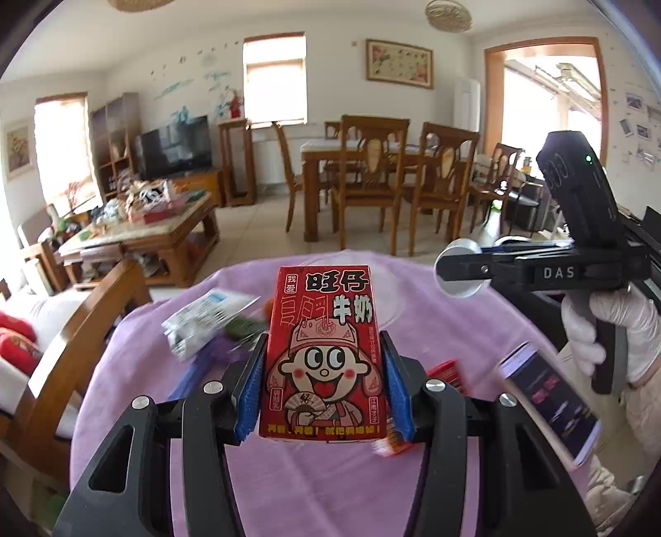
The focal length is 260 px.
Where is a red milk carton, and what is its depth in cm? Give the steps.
Pixel: (324, 351)
Opposite edges: (267, 350), (382, 355)
Size in pixels = √((382 - 267)² + (355 - 350)²) = 115 px
True size ≈ 4.6 cm
Distance from the camera = focal length · true size / size in pixels = 260 · 4.6 / 115 = 10.4 cm
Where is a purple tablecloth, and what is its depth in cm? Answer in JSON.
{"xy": [331, 488], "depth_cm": 14.6}
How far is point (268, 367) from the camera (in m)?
0.09
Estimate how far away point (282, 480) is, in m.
0.15
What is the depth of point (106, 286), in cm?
64.1
